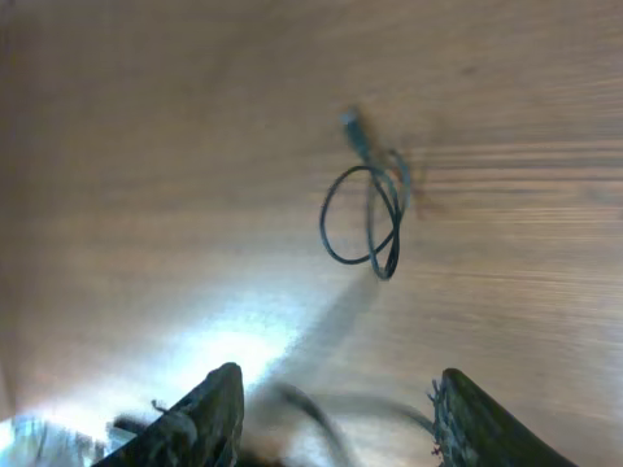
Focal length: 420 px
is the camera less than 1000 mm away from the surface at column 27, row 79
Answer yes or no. Yes
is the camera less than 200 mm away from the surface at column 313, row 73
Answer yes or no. No
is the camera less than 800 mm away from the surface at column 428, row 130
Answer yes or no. Yes
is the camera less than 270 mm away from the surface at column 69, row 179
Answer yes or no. No
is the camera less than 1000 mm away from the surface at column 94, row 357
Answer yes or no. Yes
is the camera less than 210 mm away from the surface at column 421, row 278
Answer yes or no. No
